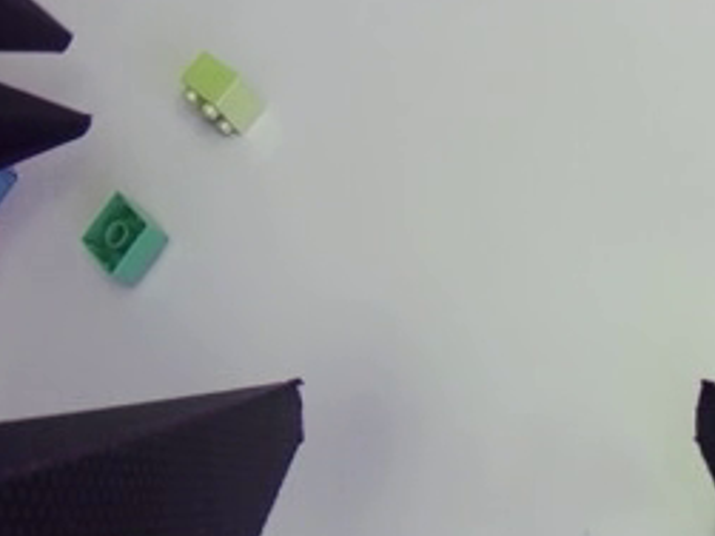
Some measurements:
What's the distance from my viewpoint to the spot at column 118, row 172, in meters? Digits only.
0.338
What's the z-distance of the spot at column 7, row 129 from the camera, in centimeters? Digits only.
21.1
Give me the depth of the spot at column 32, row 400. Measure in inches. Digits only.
12.5
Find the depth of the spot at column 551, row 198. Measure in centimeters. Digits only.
26.8
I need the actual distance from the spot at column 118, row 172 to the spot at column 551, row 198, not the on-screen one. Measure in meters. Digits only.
0.228
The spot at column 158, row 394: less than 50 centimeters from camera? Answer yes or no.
yes
